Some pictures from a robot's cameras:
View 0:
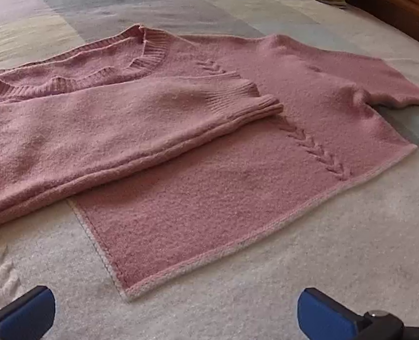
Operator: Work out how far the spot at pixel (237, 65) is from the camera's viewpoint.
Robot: 37.5cm.
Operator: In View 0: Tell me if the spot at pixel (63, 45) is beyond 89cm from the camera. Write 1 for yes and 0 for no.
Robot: 0
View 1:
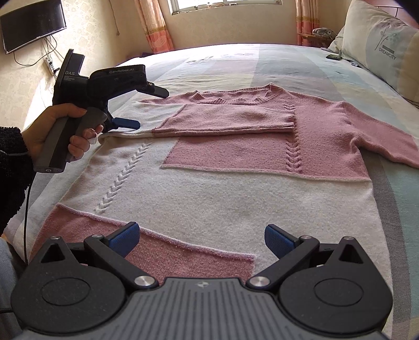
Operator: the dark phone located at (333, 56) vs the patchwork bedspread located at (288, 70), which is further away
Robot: The dark phone.
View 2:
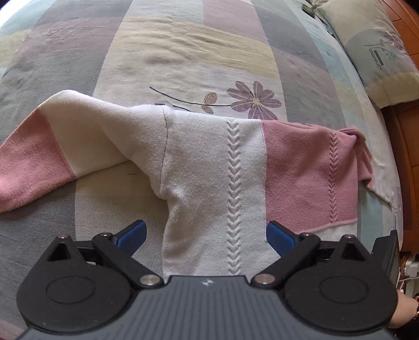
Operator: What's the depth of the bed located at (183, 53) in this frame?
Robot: 29.4cm.
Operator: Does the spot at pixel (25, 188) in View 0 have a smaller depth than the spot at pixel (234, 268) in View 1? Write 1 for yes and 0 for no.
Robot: 0
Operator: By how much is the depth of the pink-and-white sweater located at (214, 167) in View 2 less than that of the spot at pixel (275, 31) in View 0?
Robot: 25.7cm.
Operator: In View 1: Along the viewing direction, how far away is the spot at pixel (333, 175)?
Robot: 19.7cm.
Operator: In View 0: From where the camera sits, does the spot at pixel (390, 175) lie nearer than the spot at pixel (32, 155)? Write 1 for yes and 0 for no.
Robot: 0
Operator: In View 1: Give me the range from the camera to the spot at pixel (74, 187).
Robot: 26.4cm.
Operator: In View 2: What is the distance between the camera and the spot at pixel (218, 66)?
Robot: 31.1cm.
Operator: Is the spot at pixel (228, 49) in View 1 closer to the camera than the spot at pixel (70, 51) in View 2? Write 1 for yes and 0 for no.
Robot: 0
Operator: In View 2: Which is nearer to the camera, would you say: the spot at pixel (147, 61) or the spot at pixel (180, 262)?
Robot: The spot at pixel (180, 262).
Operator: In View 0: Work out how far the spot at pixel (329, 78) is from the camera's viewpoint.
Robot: 36.1cm.
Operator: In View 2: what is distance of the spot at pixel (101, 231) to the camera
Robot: 20.3cm.
